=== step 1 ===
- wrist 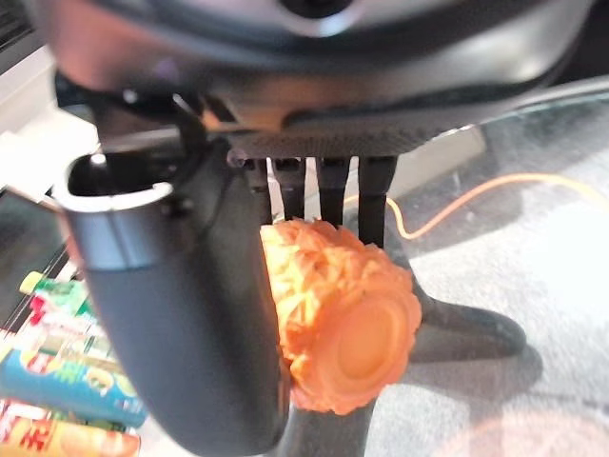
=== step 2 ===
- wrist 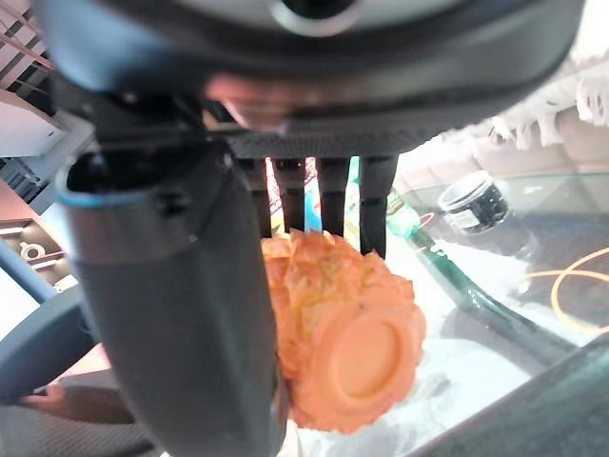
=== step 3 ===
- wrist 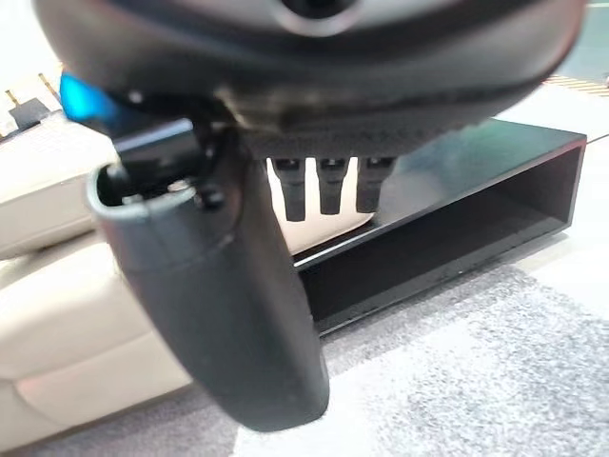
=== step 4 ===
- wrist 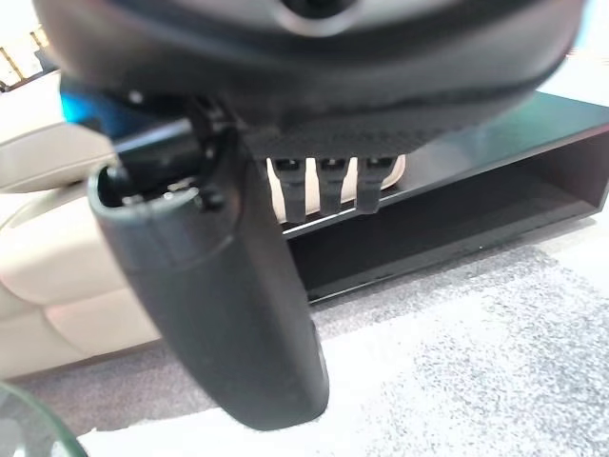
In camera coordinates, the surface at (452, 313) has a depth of 503 mm.
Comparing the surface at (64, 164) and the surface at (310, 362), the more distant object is the surface at (64, 164).
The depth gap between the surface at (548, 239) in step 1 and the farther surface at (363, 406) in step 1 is 44 mm.
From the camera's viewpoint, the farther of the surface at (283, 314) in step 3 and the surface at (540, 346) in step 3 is the surface at (540, 346) in step 3.
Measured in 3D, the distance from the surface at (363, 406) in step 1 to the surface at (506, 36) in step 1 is 211 mm.
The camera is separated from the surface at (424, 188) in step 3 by 515 mm.
